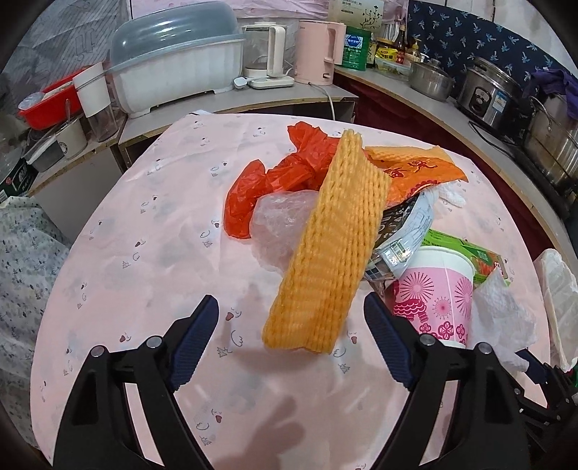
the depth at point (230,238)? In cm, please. 20.4 cm
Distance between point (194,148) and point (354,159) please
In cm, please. 27.7 cm
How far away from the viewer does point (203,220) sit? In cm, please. 21.6 cm
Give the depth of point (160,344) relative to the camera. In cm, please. 6.6 cm
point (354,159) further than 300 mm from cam no
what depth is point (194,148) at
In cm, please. 30.5 cm
